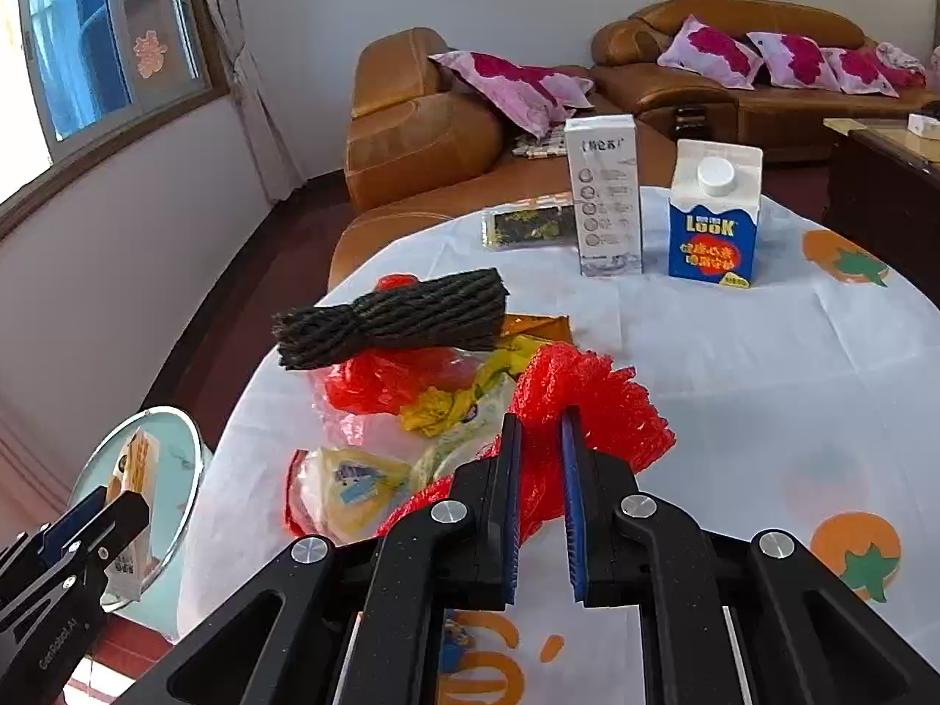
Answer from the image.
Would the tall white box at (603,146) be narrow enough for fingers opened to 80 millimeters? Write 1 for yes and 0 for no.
1
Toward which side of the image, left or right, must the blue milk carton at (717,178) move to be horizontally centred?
left
